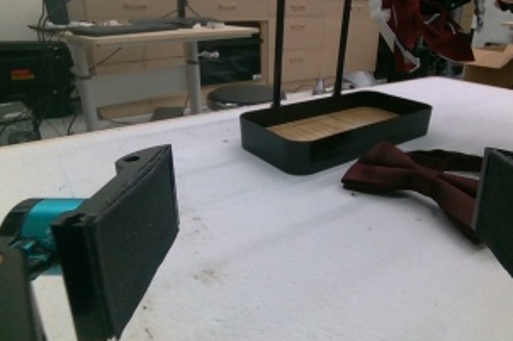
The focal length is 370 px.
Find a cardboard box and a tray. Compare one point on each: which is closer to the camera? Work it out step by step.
Cardboard box: at (510, 67), depth ~ 208.2 cm
Tray: at (308, 122), depth ~ 40.3 cm
Comparison: 40.3 < 208.2
Answer: tray
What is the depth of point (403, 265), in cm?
20.4
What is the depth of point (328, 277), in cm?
19.4
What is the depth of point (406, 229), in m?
0.236
